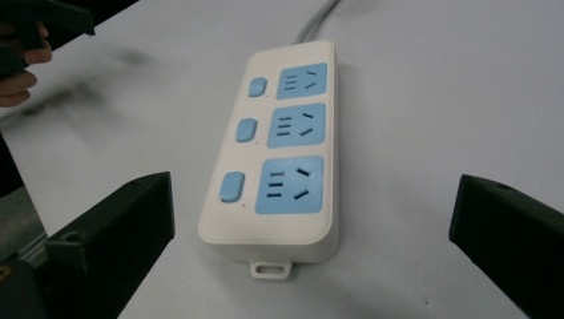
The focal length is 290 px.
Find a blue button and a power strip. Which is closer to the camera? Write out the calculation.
Blue button: pixel (233, 180), depth ≈ 16.3 cm
Power strip: pixel (269, 217), depth ≈ 14.2 cm
Compare the depths: 14.2 < 16.3
Closer: power strip
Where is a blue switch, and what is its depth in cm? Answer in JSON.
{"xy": [257, 88], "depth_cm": 20.8}
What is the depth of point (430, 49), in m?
0.22
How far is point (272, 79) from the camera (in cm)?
21.1
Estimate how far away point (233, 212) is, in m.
0.15
